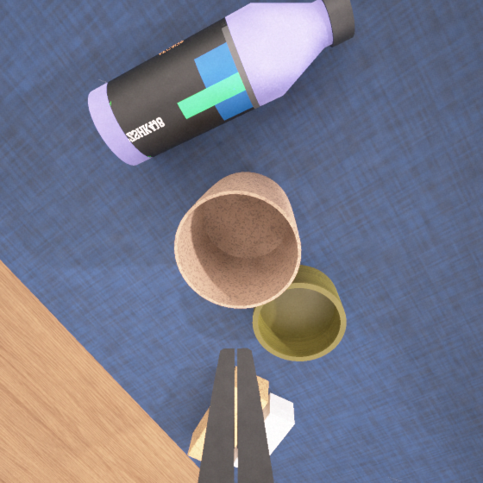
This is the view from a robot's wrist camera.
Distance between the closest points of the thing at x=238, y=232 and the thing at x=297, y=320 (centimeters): 1.5
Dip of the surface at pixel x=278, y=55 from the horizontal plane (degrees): 30
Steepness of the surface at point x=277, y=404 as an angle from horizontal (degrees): 90
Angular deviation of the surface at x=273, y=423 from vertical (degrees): 90
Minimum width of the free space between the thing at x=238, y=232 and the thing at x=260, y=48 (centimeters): 3.7
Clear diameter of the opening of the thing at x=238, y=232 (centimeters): 7.8
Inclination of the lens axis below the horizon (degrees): 68
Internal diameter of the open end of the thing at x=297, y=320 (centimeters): 6.9
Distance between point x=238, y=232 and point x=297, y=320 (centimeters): 10.2
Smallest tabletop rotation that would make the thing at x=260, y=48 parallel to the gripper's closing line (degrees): 24
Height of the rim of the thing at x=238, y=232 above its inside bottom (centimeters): 7.8
